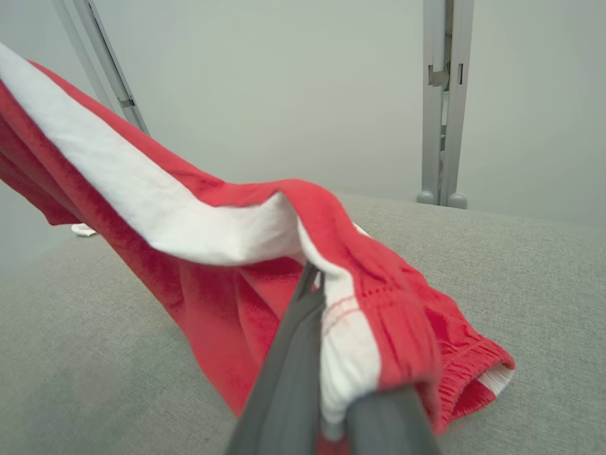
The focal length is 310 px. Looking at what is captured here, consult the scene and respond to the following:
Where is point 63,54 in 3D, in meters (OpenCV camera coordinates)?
(-0.710, -0.512, 0.926)

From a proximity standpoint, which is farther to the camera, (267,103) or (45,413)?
(267,103)

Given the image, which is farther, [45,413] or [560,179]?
[560,179]

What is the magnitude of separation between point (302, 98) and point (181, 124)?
0.481 meters

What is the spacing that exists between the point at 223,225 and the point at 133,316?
0.873ft

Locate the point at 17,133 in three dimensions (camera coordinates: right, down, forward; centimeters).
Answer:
(-15.0, -5.0, 16.6)

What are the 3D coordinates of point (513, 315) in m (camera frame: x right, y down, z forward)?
(0.171, 0.072, 0.242)

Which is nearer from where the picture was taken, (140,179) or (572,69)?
(140,179)

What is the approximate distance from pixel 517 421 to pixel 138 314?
0.346 metres

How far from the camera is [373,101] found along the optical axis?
660 mm

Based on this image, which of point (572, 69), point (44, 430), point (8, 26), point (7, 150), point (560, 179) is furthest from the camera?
point (8, 26)

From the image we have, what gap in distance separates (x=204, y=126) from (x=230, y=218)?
93.9cm

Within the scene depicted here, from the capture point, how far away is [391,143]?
2.258 feet

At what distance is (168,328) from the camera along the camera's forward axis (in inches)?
12.29

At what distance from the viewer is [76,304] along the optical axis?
380 mm

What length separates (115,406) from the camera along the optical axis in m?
0.260

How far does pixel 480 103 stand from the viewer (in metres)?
0.557

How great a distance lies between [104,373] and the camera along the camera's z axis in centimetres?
28.8

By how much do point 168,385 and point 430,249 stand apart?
0.278m

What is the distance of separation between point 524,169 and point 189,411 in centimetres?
66.5

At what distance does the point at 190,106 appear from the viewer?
96.1cm

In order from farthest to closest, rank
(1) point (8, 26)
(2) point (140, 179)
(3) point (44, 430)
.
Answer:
1. (1) point (8, 26)
2. (3) point (44, 430)
3. (2) point (140, 179)

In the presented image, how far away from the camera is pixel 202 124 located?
0.975m
